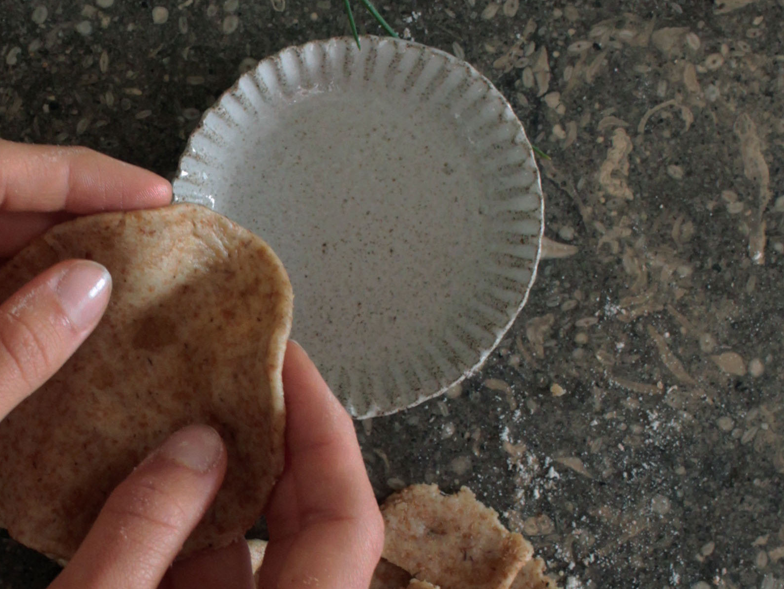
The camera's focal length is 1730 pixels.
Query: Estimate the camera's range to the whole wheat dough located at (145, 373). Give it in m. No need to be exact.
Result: 0.43m
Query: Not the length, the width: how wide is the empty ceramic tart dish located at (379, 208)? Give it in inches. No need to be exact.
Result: 4in
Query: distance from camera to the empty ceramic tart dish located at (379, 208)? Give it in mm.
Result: 480mm
